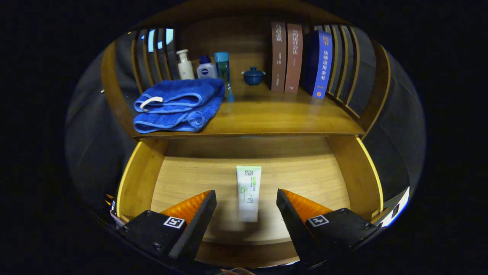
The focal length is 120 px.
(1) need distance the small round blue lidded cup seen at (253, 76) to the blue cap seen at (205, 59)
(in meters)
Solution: 0.165 meters.
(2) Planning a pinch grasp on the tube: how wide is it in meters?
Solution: 0.043 meters.
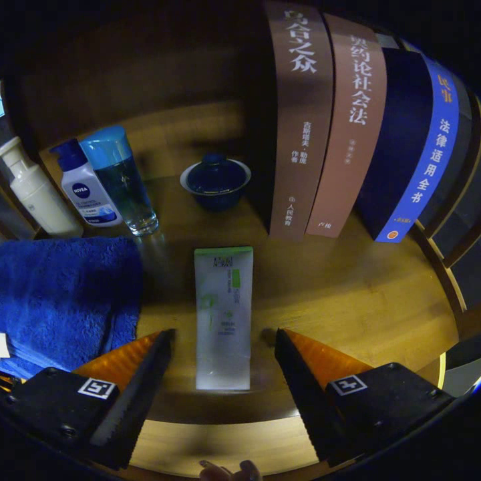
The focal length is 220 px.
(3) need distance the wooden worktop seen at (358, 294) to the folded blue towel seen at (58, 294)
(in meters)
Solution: 0.244 meters.
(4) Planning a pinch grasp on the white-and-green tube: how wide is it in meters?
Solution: 0.044 meters.
